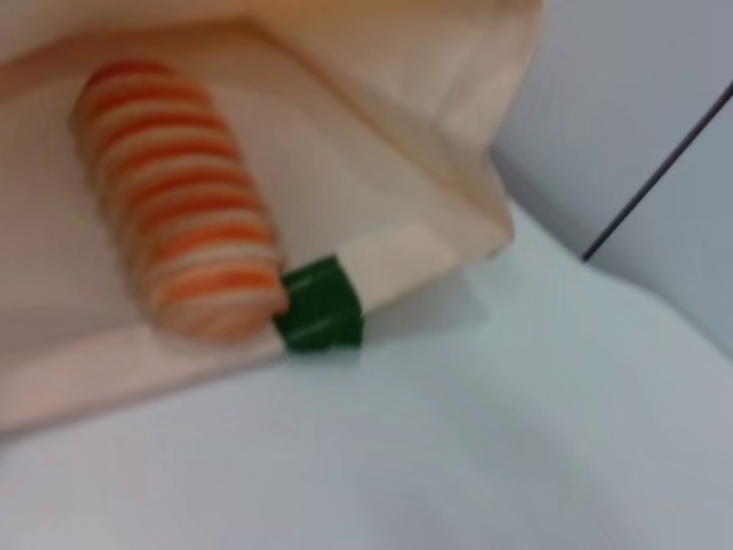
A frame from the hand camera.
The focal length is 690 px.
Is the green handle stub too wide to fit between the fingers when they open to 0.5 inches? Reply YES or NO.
YES
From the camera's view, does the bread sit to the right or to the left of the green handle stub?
left
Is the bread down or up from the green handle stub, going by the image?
up
